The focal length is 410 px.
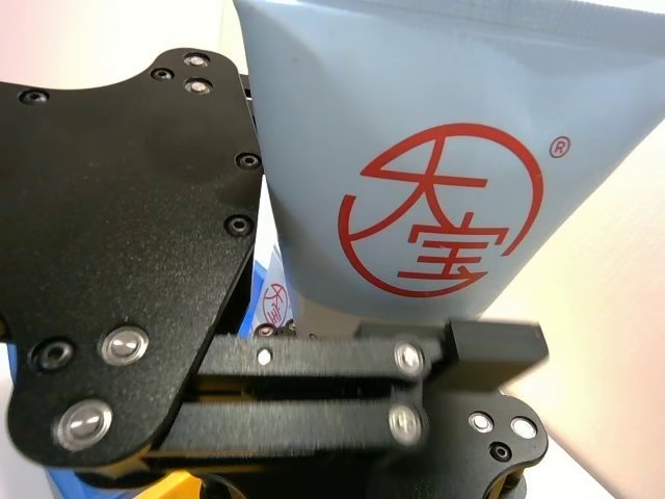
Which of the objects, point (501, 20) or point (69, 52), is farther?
point (69, 52)

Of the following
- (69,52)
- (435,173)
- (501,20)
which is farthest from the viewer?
(69,52)

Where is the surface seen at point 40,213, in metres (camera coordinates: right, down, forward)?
(-0.061, -0.007, 0.084)

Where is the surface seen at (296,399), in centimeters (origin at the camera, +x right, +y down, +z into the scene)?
(-0.8, 3.1, 8.5)

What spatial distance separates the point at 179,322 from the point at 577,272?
0.44m

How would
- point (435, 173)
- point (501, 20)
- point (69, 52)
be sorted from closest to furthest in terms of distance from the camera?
point (501, 20), point (435, 173), point (69, 52)

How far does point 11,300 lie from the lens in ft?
0.24

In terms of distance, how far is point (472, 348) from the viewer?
0.298 ft

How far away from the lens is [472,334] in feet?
0.30

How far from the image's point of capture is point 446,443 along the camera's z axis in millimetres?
103

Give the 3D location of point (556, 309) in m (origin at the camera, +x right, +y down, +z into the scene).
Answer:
(0.244, 0.067, 0.446)

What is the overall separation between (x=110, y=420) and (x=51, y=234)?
0.04 meters

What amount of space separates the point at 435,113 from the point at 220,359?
62mm

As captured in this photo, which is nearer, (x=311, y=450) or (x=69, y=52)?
(x=311, y=450)

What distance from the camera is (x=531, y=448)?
4.21 inches

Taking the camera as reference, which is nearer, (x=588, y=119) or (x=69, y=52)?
(x=588, y=119)

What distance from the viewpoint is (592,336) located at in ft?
1.38

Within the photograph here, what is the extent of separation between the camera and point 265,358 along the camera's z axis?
3.09 inches

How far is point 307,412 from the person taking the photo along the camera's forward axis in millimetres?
77

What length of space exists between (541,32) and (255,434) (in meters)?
0.09

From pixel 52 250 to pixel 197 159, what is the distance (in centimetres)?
3.8

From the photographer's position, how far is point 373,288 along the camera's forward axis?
111 mm

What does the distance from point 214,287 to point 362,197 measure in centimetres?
3.7
